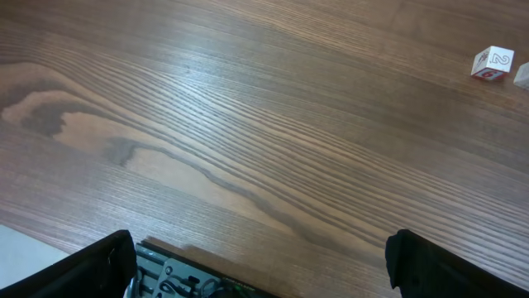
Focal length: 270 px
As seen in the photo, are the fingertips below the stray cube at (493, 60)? Yes.
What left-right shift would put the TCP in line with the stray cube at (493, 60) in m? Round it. The side-to-side move that centers the gripper on the stray cube at (493, 60) is 0.30 meters to the right.
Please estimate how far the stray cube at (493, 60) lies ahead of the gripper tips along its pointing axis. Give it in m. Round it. The forward distance from the fingertips along the gripper's axis to the stray cube at (493, 60) is 0.29 meters.
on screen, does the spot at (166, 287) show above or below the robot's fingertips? In the picture, the spot at (166, 287) is below the robot's fingertips.
